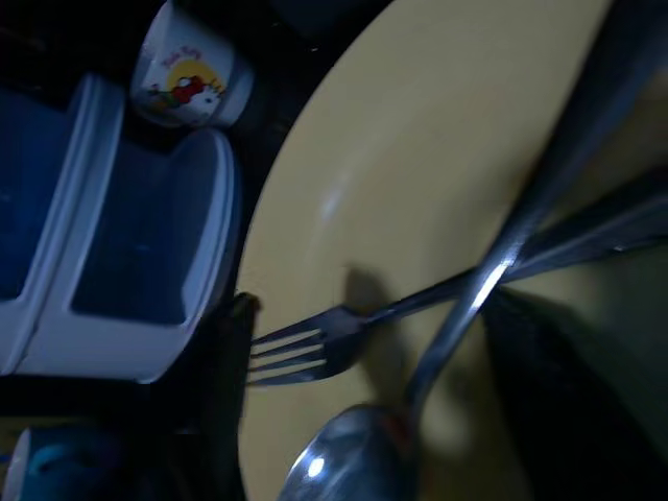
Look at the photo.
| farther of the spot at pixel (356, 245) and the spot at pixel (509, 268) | spot at pixel (356, 245) |
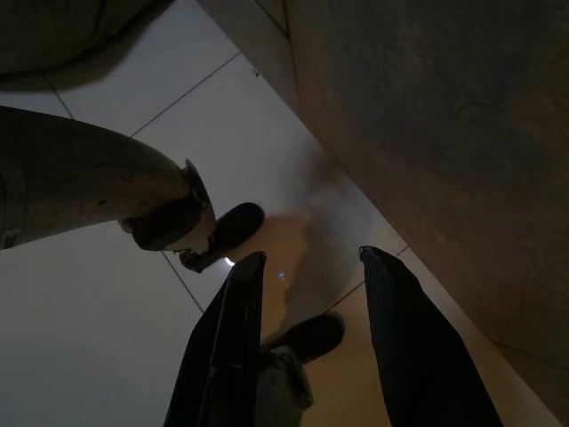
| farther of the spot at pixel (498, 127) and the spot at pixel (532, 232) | spot at pixel (532, 232) |
